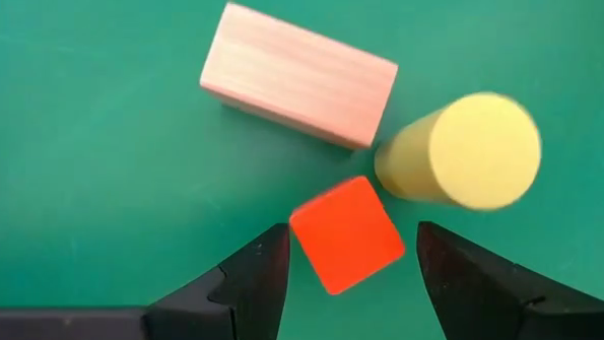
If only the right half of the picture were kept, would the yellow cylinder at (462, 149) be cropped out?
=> no
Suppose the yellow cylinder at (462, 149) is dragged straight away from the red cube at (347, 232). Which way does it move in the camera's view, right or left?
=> right
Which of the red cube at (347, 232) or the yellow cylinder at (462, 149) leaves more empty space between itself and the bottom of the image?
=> the yellow cylinder
